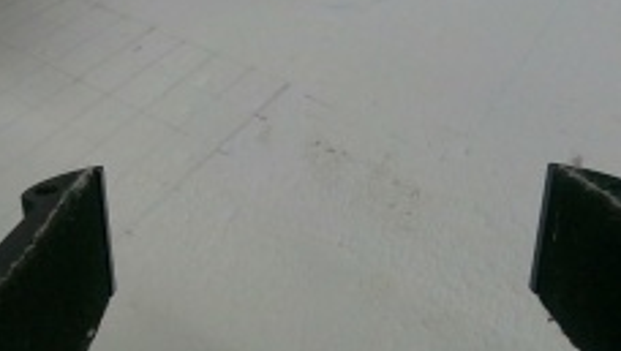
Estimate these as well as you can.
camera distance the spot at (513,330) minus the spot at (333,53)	-9.3 cm
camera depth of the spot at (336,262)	18.6 cm
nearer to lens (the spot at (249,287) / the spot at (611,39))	the spot at (249,287)
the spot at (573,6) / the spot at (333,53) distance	12.3 cm
